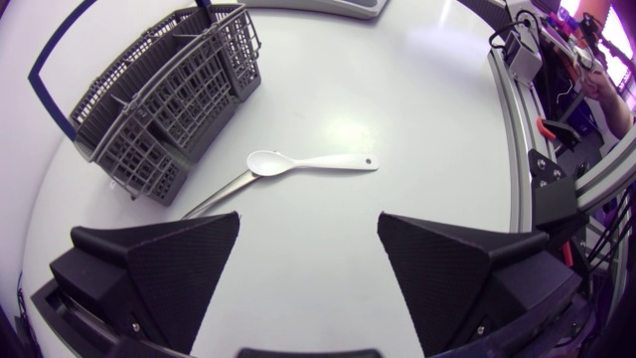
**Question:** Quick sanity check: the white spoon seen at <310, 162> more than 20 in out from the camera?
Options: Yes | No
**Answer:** No

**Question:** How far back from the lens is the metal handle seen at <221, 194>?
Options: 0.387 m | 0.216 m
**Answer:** 0.216 m

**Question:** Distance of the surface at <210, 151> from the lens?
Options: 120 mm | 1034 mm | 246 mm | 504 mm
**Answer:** 246 mm

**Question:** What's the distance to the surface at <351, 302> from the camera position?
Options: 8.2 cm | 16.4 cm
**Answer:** 16.4 cm

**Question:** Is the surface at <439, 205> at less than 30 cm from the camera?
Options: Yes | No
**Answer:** Yes

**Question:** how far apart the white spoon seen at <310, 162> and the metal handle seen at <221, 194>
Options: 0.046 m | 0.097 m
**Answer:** 0.097 m

